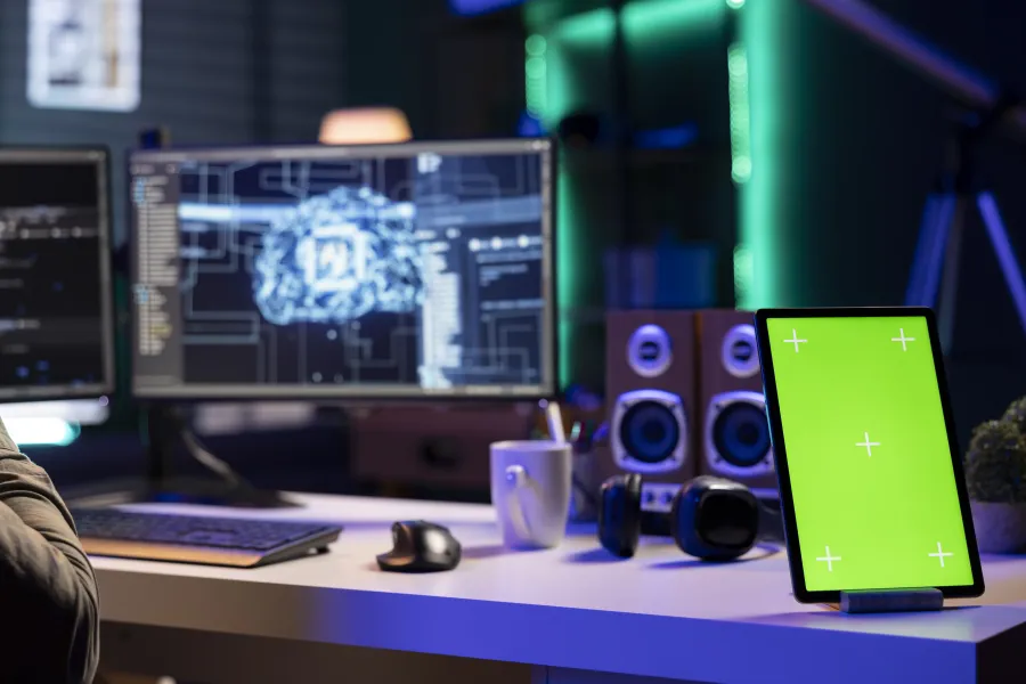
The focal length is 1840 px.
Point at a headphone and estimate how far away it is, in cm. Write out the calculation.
Pixel: (692, 516)
Edges: (599, 512), (781, 521)
Size in pixels = sqrt((781 - 599)**2 + (521 - 512)**2) = 182 px
True size ~ 18.7 cm
Depth = focal length * true size / size in pixels = 1840 * 18.7 / 182 = 189.1 cm
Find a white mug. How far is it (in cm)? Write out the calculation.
Pixel: (531, 491)
Edges: (530, 440), (532, 547)
Size in pixels = sqrt((532 - 530)**2 + (547 - 440)**2) = 107 px
True size ~ 11.5 cm
Depth = focal length * true size / size in pixels = 1840 * 11.5 / 107 = 197.8 cm
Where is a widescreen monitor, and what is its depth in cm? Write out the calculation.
Pixel: (345, 273)
Edges: (133, 276), (554, 262)
Size in pixels = sqrt((554 - 133)**2 + (276 - 262)**2) = 421 px
True size ~ 52.7 cm
Depth = focal length * true size / size in pixels = 1840 * 52.7 / 421 = 230.3 cm
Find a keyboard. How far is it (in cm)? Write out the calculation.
Pixel: (197, 538)
Edges: (79, 531), (334, 540)
Size in pixels = sqrt((334 - 79)**2 + (540 - 531)**2) = 255 px
True size ~ 26.9 cm
Depth = focal length * true size / size in pixels = 1840 * 26.9 / 255 = 194.1 cm
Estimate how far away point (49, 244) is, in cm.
233.4
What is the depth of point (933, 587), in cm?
166.4
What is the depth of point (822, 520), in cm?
169.0
